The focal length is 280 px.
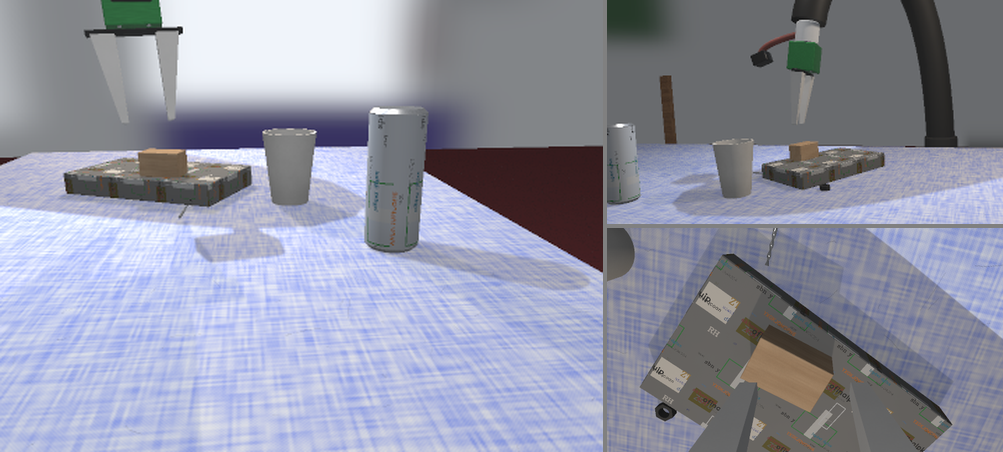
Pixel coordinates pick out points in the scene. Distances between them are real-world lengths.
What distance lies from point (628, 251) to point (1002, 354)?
320mm

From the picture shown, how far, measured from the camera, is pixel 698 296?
211 millimetres

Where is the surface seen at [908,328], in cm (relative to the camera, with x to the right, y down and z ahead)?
(8.8, -1.0, 24.1)

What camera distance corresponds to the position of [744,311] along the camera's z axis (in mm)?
213

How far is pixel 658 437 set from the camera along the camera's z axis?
0.290 meters

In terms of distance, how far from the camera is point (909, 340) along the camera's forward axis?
24.4 centimetres

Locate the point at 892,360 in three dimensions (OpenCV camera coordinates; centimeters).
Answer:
(7.7, 1.8, 25.1)

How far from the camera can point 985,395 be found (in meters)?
0.257

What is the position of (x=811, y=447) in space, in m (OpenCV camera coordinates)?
(0.006, 0.093, 0.249)

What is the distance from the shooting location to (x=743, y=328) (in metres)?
0.217

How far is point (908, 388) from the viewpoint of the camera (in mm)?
238

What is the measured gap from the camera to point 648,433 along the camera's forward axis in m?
0.289

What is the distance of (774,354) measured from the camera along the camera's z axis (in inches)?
7.39
